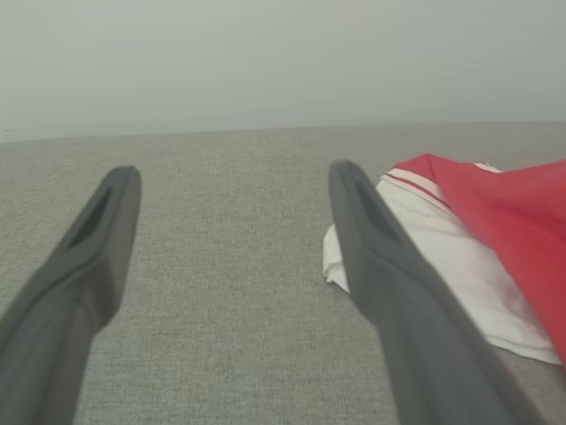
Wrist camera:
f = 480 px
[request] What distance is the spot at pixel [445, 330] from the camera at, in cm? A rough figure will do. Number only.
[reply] 7
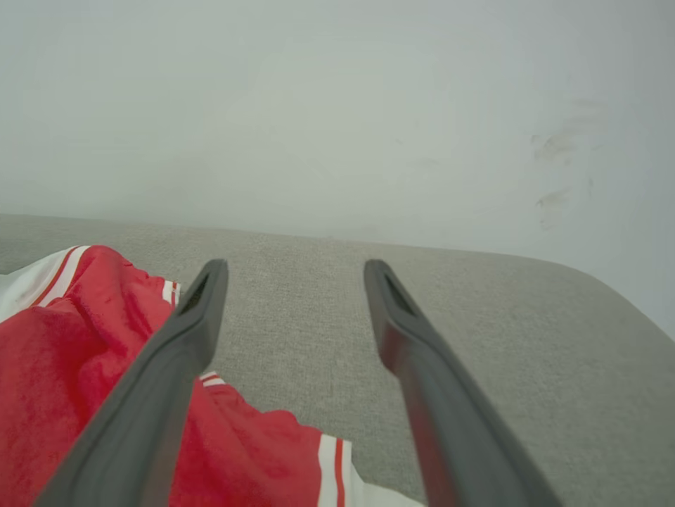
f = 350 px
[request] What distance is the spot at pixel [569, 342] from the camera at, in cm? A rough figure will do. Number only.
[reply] 31
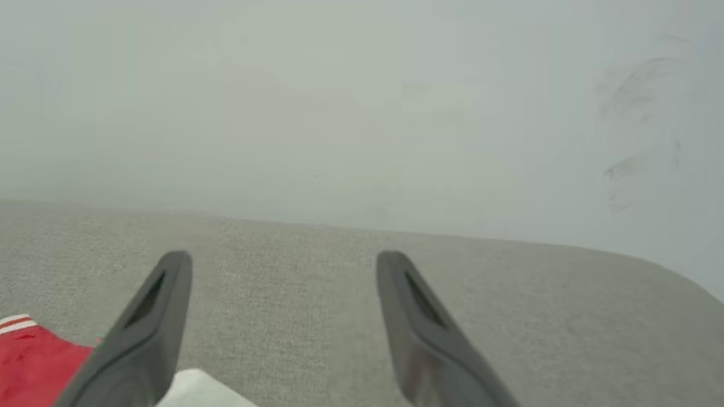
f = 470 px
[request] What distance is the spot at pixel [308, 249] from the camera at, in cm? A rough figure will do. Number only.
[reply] 38
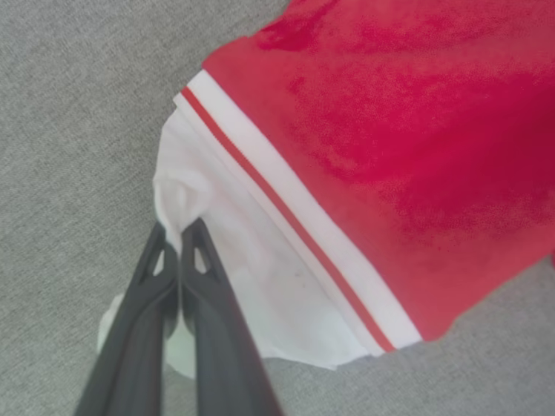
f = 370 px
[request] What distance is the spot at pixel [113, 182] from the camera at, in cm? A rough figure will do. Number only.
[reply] 15
